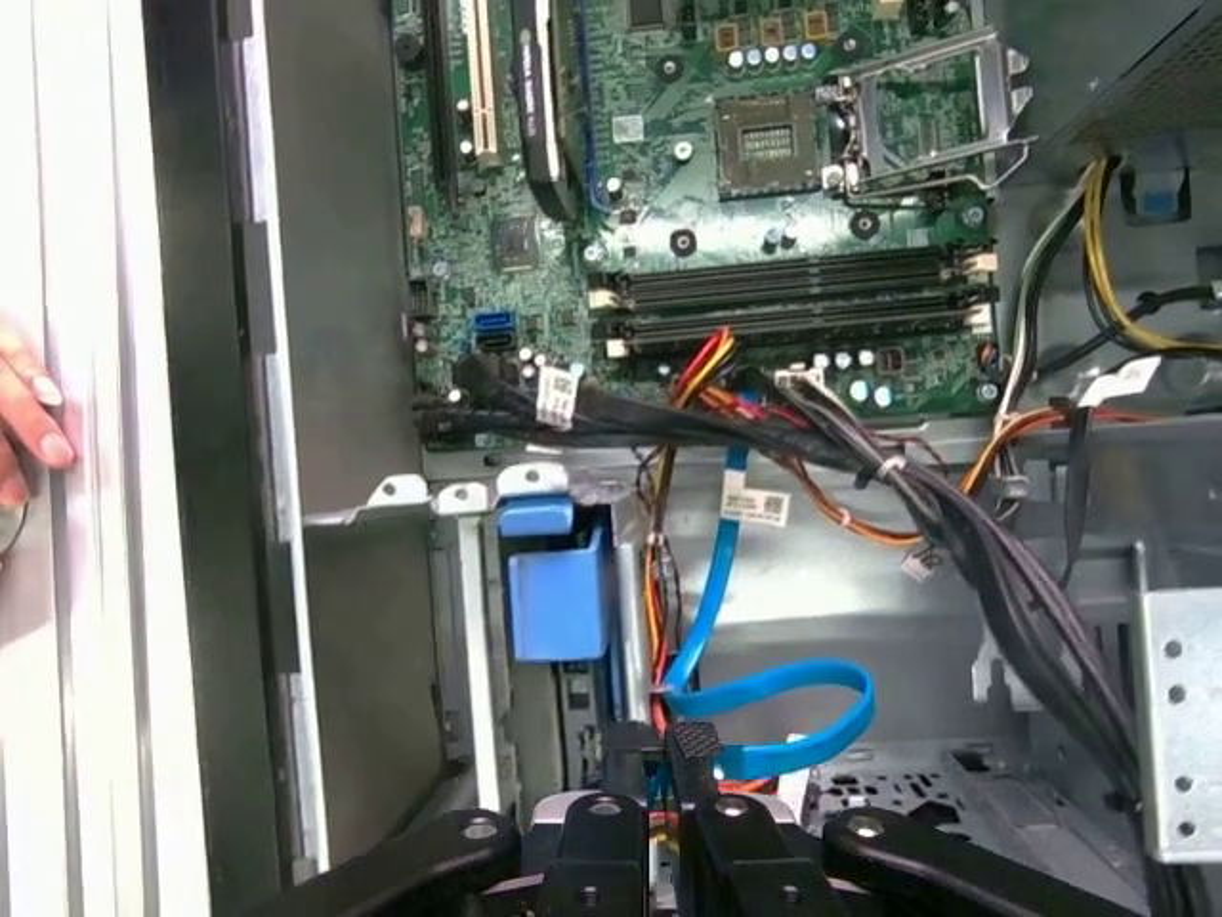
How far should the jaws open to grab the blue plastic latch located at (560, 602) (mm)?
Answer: The blue plastic latch located at (560, 602) has a width of 24mm.
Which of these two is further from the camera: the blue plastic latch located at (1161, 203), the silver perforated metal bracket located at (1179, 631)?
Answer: Of the two, the blue plastic latch located at (1161, 203) and the silver perforated metal bracket located at (1179, 631), the farther is the blue plastic latch.
